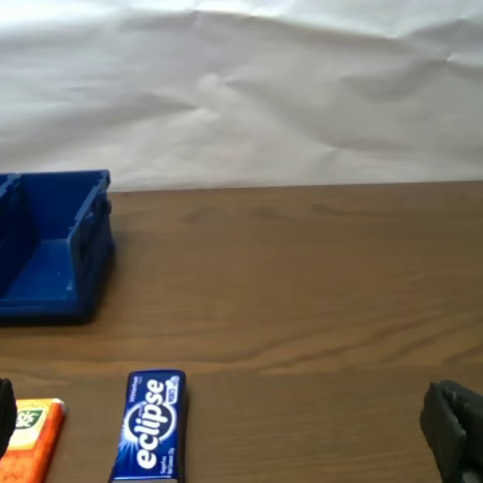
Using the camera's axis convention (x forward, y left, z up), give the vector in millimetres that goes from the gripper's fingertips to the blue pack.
(162, 45, -78)
